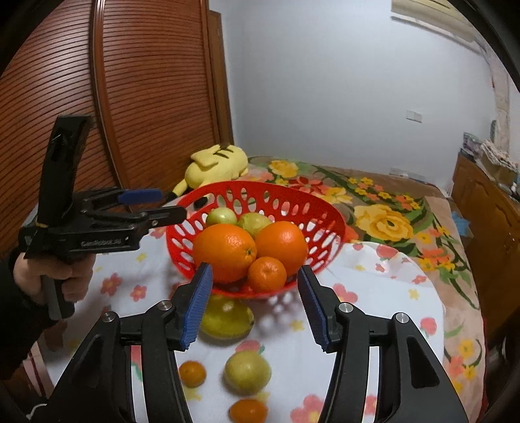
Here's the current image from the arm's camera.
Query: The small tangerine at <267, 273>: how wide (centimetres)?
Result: 4.6
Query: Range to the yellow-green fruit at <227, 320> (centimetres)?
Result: 19.8
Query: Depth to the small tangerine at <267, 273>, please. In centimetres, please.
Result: 21.7
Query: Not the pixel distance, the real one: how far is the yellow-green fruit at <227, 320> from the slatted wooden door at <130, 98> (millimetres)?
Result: 906
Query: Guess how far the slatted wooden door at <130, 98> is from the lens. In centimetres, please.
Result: 62.6
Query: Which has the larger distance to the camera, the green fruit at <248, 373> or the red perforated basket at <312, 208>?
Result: red perforated basket
